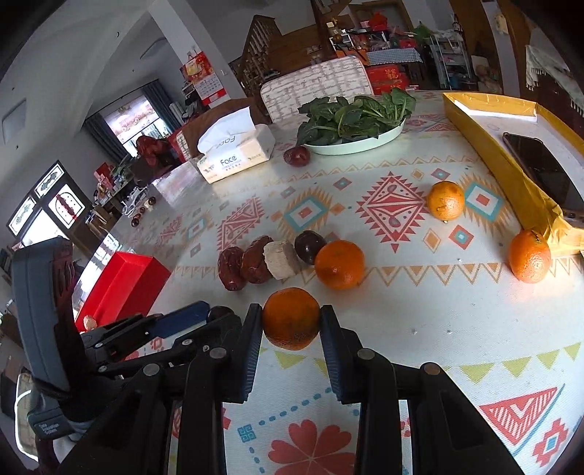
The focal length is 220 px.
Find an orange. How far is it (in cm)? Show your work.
Pixel: (289, 317)
Opposite edges: (291, 287), (291, 350)
Span in the image = 350 − 287 = 63 px
Actual span ≈ 3.5 cm
Distance from the camera = focal length × actual span / span in the image = 220 × 3.5 / 63 = 12.2 cm
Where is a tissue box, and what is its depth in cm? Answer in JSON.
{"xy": [233, 154], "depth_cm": 37.0}
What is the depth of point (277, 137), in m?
0.467
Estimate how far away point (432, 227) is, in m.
0.157
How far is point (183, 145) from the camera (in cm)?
94.1
